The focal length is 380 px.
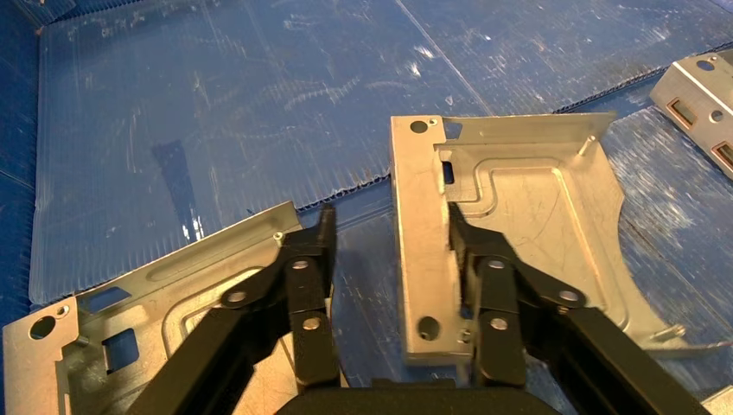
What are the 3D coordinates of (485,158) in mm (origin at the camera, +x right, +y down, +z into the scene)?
(64, -29, 204)

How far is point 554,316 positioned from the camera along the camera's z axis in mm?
102

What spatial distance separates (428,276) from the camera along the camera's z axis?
149mm

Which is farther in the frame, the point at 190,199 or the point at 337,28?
the point at 337,28

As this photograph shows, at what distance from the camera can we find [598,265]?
17.5 cm

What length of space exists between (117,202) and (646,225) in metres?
0.275

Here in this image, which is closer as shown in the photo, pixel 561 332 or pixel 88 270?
pixel 561 332

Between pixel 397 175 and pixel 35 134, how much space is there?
0.227m

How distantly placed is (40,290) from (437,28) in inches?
11.17

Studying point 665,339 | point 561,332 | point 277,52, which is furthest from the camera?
point 277,52

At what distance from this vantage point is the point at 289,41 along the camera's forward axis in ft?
0.877

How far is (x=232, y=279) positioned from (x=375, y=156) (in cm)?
9.9

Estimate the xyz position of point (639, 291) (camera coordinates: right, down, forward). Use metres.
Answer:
(0.122, 0.036, 0.167)

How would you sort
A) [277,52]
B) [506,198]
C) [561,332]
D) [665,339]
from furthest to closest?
[277,52] → [506,198] → [665,339] → [561,332]

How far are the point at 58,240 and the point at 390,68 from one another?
0.214 m

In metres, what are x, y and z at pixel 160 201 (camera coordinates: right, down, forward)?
(-0.112, -0.006, 0.202)

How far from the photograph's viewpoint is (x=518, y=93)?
0.235 meters

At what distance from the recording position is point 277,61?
25.6cm

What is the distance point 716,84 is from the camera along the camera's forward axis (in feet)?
0.649

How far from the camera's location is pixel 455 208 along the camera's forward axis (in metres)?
0.163

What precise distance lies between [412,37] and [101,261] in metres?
0.235

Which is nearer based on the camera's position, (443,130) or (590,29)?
(443,130)

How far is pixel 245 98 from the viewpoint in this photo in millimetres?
239
